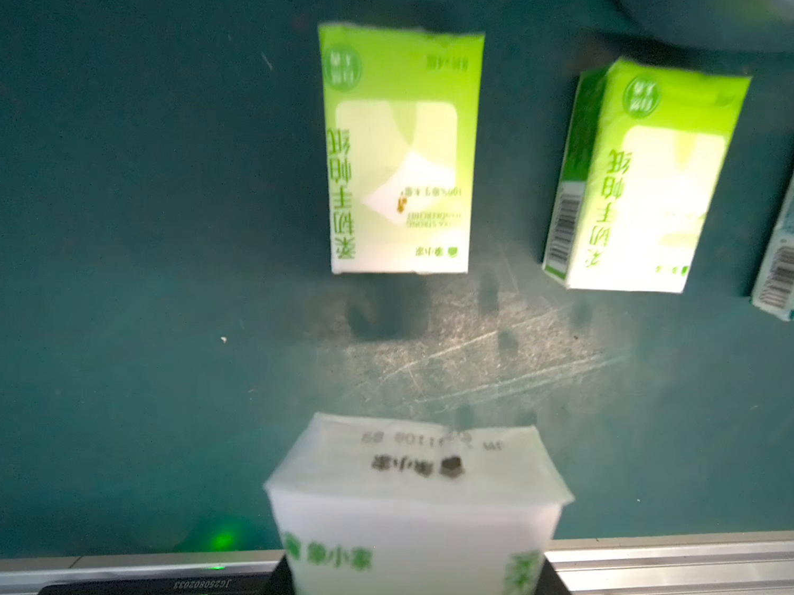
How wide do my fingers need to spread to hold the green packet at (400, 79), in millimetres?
I'd estimate 50 millimetres.

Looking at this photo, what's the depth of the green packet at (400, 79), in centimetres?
It's roughly 11.3 centimetres from the lens.

